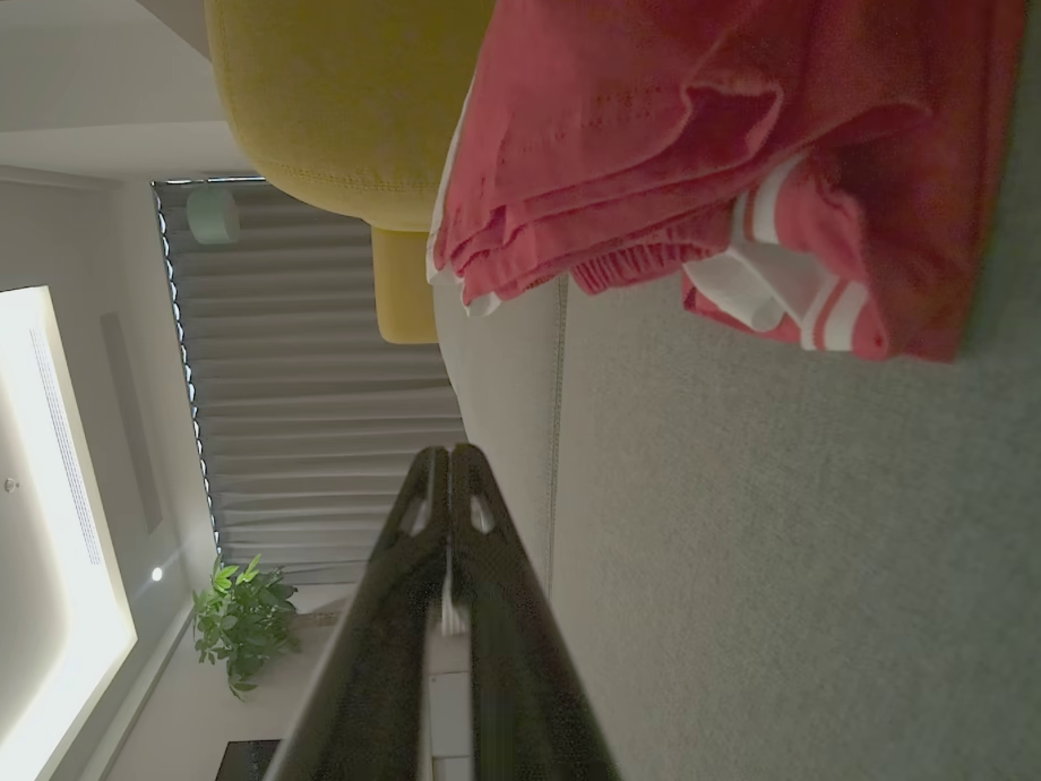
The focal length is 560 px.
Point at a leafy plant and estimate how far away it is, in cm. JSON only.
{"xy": [244, 609], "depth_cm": 359.3}
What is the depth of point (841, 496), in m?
0.149
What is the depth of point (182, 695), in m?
3.465
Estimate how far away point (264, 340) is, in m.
3.912
